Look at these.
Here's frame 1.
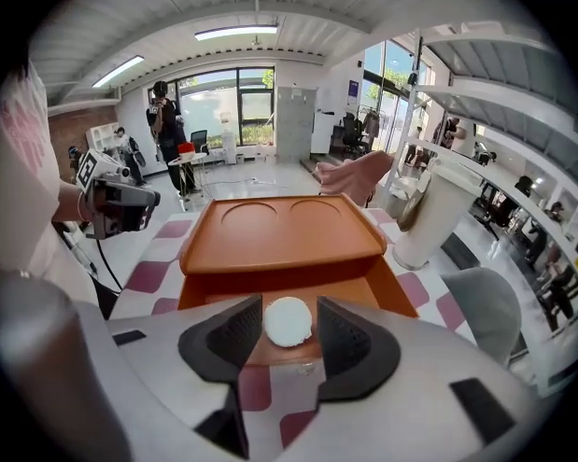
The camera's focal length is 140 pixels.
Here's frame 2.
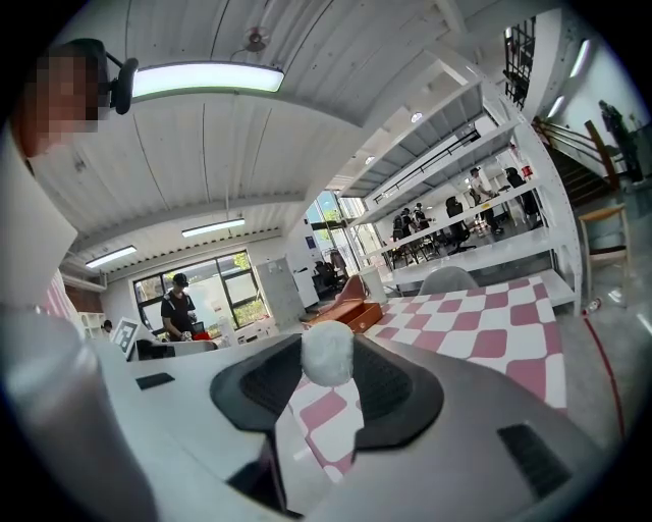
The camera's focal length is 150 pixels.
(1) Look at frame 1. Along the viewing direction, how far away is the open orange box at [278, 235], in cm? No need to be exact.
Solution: Roughly 17 centimetres
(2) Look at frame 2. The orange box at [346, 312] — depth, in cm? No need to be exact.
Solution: Roughly 59 centimetres
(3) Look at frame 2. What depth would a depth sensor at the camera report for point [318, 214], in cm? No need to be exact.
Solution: Roughly 641 centimetres
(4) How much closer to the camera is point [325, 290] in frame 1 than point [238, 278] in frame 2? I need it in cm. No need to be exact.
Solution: 394 centimetres
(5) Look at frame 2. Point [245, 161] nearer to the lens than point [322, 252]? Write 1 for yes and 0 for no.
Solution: 1
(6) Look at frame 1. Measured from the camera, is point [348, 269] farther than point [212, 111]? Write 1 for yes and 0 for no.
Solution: 0
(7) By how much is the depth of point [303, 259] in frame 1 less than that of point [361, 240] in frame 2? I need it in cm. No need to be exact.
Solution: 712 centimetres
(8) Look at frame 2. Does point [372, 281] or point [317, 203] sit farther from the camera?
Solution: Point [317, 203]
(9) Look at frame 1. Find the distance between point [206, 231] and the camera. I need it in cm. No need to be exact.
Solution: Roughly 17 centimetres
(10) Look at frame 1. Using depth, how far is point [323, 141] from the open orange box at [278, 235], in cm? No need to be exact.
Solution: Roughly 394 centimetres
